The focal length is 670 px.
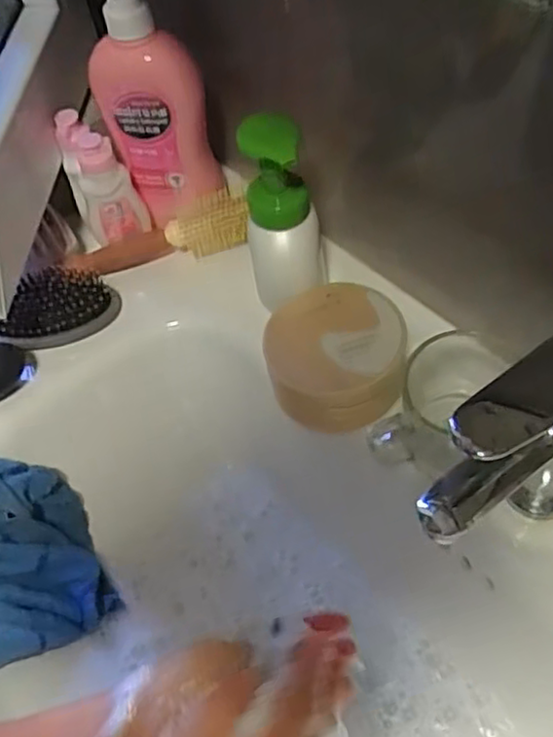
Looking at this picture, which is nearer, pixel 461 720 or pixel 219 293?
pixel 461 720

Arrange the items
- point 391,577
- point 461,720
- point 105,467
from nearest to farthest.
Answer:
point 461,720, point 391,577, point 105,467

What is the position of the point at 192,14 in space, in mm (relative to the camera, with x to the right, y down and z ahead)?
(-78, -331, 654)

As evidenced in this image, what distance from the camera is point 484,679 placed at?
478 millimetres

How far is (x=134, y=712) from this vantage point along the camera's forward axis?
1.033 feet

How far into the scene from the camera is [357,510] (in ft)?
1.833

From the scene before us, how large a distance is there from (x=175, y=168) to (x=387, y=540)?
0.364 metres

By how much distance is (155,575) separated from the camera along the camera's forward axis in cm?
56.4

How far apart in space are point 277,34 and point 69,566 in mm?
556

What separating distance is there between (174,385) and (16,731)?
1.080ft

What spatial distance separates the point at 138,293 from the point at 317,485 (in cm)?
23.3

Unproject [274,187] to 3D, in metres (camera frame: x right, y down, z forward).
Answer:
(-0.001, -0.131, 0.497)

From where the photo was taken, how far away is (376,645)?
505 millimetres

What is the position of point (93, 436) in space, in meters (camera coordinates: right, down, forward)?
(-0.157, 0.059, 0.584)

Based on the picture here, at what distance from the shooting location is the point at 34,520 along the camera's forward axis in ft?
1.776

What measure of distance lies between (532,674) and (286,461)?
0.834ft

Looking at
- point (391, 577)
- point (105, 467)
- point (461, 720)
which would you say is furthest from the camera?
point (105, 467)

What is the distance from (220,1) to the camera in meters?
0.653

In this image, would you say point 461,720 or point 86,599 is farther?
point 86,599

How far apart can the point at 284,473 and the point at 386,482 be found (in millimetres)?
89

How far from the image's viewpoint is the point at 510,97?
740 millimetres

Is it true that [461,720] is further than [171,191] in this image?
No

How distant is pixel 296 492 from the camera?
0.579 meters
